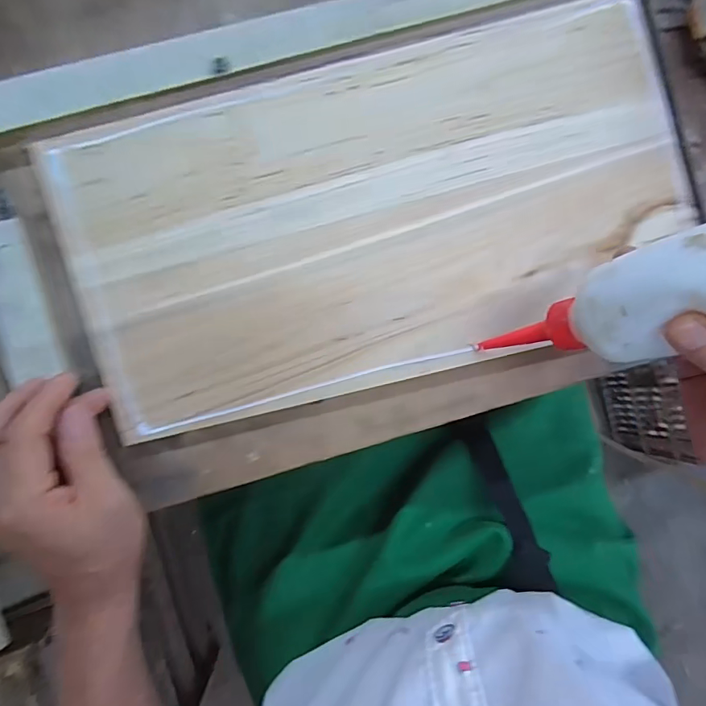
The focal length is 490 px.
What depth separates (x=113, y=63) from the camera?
0.325 meters

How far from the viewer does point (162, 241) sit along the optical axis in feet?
1.088

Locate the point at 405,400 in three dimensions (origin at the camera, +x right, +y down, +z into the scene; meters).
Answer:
(0.038, 0.034, 0.338)

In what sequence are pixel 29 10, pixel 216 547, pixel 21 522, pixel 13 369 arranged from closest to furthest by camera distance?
pixel 21 522 → pixel 13 369 → pixel 29 10 → pixel 216 547

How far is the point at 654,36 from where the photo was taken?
0.361 meters

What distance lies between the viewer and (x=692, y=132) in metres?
0.352

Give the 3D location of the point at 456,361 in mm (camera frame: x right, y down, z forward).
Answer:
(74, 7, 337)

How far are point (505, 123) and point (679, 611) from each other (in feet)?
3.886

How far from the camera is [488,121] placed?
0.354m

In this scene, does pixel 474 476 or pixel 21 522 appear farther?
pixel 474 476

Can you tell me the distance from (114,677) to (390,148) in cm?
37.4

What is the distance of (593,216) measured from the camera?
1.142 feet

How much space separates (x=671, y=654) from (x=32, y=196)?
1412 millimetres

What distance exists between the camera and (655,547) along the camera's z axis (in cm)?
104.7

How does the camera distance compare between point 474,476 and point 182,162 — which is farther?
point 474,476

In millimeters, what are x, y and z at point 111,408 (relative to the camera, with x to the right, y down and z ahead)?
(-149, 36, 317)

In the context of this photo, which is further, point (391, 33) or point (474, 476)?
point (474, 476)

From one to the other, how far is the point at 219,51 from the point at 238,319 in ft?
0.557

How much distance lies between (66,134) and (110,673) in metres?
0.325

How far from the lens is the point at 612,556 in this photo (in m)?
0.384

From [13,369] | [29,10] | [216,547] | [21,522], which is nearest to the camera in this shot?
[21,522]

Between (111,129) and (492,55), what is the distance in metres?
0.258

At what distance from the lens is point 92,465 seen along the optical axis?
0.951ft
